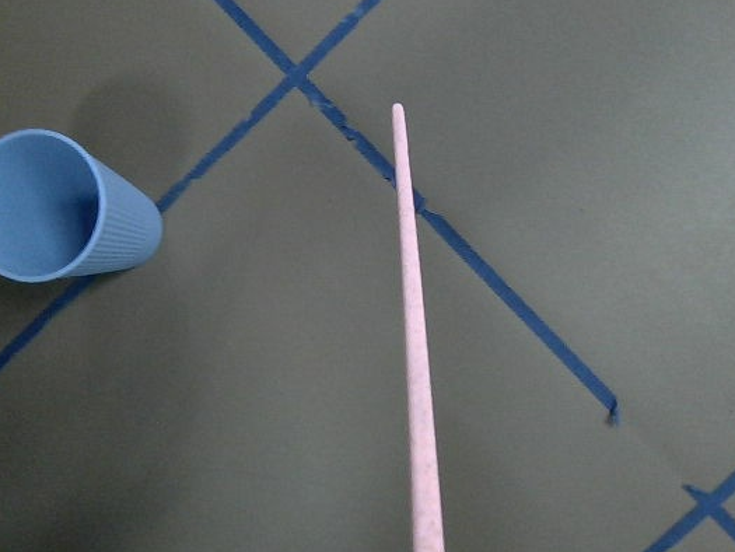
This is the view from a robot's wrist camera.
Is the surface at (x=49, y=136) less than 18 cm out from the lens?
no
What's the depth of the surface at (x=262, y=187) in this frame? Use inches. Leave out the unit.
17.8
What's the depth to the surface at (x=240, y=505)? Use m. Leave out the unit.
0.442
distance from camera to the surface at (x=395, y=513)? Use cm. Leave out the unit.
43.2
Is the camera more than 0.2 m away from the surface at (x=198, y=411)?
yes
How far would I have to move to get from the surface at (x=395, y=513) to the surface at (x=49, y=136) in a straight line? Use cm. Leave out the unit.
31.4
